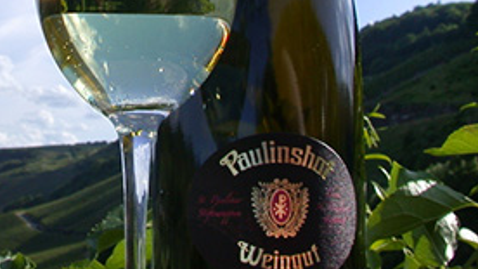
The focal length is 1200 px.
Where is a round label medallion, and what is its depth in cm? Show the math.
Location: (274, 210)
Edge pixels: (189, 205), (355, 216)
Span in pixels = √((355 - 189)² + (216 - 205)²) = 166 px
Actual span ≈ 6.3 cm
Depth = focal length · actual span / span in pixels = 1200 · 6.3 / 166 = 45.5 cm
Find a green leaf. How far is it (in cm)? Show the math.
Location: (414, 207)
Edge pixels: (368, 224), (456, 191)
Span in pixels = √((456 - 368)² + (224 - 191)²) = 94 px
Actual span ≈ 3.4 cm
Depth = focal length · actual span / span in pixels = 1200 · 3.4 / 94 = 43.4 cm
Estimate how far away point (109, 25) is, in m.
0.376
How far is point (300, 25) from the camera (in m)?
0.532
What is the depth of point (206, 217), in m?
0.458
